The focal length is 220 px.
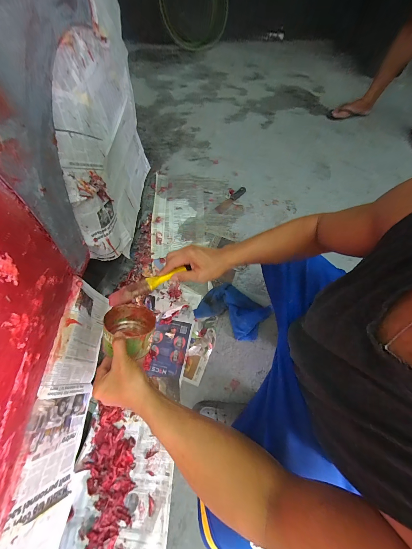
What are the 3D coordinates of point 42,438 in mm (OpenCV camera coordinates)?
(-362, 362, 477)

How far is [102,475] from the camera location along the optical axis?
650 mm

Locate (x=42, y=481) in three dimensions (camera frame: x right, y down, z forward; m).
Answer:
(-0.370, 0.468, 0.489)

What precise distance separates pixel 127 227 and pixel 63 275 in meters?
0.393

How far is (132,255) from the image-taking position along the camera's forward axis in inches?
38.48

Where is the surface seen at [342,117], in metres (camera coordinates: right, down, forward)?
(0.884, -1.020, 1.404)

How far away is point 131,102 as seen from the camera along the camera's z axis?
91.6cm

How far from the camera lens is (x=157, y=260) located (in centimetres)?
94.0

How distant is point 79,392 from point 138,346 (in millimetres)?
353

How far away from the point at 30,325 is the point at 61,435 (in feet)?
1.056

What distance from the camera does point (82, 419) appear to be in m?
0.621

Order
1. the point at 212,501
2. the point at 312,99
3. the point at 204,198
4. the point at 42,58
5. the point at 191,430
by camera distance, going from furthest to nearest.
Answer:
the point at 312,99
the point at 204,198
the point at 42,58
the point at 191,430
the point at 212,501

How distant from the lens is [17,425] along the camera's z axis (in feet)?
1.352

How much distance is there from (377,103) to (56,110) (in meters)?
2.090

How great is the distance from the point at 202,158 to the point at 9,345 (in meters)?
1.254

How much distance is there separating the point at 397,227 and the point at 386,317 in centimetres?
10.4

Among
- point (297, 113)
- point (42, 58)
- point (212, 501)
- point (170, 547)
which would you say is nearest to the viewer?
point (212, 501)

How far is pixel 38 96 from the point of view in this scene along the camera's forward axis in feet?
1.367

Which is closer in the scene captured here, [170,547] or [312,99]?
[170,547]

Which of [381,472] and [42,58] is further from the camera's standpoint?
[42,58]

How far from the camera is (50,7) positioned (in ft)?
1.472

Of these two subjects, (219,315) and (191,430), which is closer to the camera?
(191,430)

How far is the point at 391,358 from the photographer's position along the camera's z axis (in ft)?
0.625
